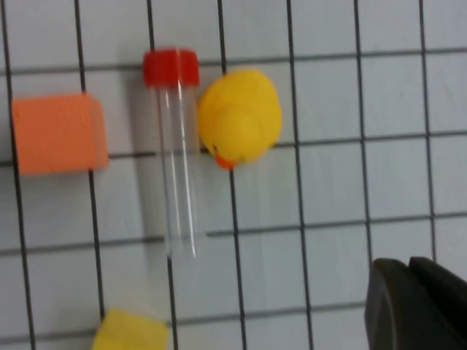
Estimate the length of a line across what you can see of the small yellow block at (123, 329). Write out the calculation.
Actual span ≈ 4.3 cm
Edge pixels: (98, 329), (168, 329)
Span in the image = 168 − 98 = 70 px
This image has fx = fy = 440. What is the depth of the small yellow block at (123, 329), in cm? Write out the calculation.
Depth = focal length × actual span ÷ span in the image = 440 × 4.3 ÷ 70 = 27.0 cm
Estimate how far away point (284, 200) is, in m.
0.28
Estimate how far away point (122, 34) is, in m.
0.27
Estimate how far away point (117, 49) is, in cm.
26.8
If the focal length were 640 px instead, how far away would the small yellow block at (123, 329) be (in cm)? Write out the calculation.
Depth = focal length × actual span ÷ span in the image = 640 × 4.3 ÷ 70 = 39.3 cm
